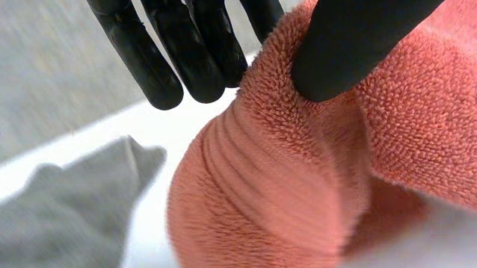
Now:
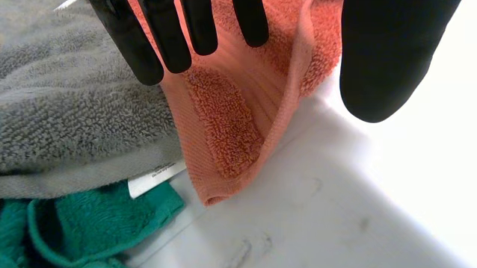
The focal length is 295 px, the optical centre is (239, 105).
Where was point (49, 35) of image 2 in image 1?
[25, 230]
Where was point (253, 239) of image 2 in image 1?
out of view
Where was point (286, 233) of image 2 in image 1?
out of view
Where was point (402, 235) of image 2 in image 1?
out of view
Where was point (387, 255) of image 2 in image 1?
out of view
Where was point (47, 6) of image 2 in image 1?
[42, 137]
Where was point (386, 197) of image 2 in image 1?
out of view
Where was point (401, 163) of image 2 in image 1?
out of view
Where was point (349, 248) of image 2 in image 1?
out of view
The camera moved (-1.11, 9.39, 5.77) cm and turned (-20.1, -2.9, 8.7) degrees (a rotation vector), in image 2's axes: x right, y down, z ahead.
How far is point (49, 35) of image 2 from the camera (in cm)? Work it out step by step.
Match in image 1: (25, 230)
Lens distortion: small
With the camera's turn undone = (25, 230) rotated by (20.1, 2.9, -8.7) degrees = (76, 143)
Shift in y = 143 - 35 = 108 px
Pixels from centre = 143 - 105 = 38 px
Depth = (focal length * move down - pixels from centre * move ahead) / shift = (295 * 9.39 - 38 * 5.77) / 108 = (2770.05 - 219.26) / 108 = 2550.79 / 108 = 23.6 cm
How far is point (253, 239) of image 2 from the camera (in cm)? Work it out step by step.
Match in image 1: out of view, so can't triangulate
Depth by eye: about 13.9 cm
